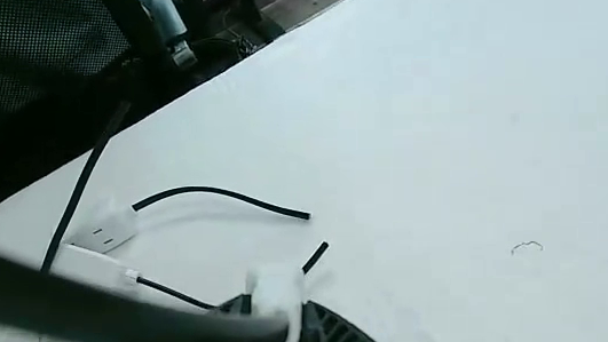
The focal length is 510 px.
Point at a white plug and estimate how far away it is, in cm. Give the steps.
Pixel: (110, 224)
Opposite edges: (90, 217), (119, 244)
Apparent size = sqrt((119 - 90)^2 + (244 - 217)^2) = 40 px
Real size: about 2.6 cm
Depth = focal length * real size / apparent size = 510 * 2.6 / 40 = 33.1 cm
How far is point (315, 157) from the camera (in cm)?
33.9
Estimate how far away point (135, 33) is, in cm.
60.7
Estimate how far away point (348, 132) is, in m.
0.341
